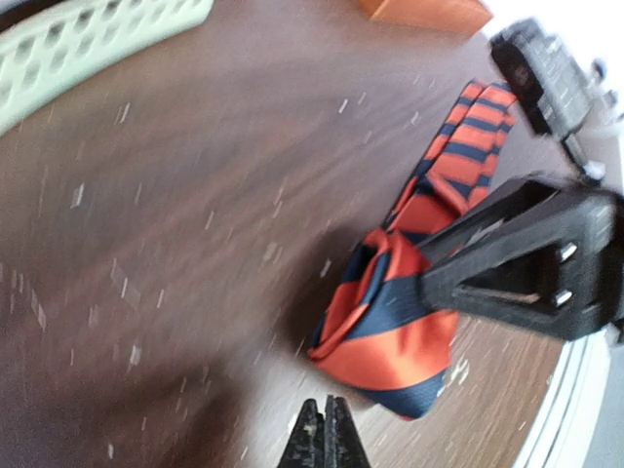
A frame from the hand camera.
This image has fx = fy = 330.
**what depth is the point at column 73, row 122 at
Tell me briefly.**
11.7 cm or so.

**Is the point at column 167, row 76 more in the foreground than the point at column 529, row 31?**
No.

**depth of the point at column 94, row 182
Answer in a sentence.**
Its depth is about 11.5 cm.

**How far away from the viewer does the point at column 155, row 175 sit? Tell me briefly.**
About 13.0 cm from the camera.

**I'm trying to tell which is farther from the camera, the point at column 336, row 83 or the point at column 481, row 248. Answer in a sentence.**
I think the point at column 336, row 83.

